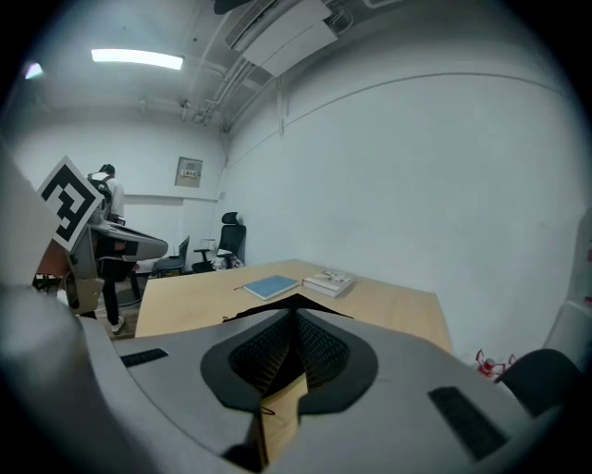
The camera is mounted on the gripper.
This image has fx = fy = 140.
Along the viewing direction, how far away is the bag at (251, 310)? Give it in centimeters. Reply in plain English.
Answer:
Looking through the camera, the bag at (251, 310) is about 38.5 centimeters away.
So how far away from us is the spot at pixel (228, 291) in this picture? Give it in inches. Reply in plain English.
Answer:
The camera is separated from the spot at pixel (228, 291) by 20.1 inches.
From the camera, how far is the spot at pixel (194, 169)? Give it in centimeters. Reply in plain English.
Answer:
The camera sees the spot at pixel (194, 169) at a depth of 200.2 centimeters.
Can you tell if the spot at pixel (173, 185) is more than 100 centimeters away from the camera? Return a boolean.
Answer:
True
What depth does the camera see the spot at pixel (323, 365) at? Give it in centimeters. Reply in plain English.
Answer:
The camera is separated from the spot at pixel (323, 365) by 6.7 centimeters.
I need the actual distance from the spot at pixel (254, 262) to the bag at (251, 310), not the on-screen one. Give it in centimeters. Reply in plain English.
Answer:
The spot at pixel (254, 262) and the bag at (251, 310) are 135.4 centimeters apart.
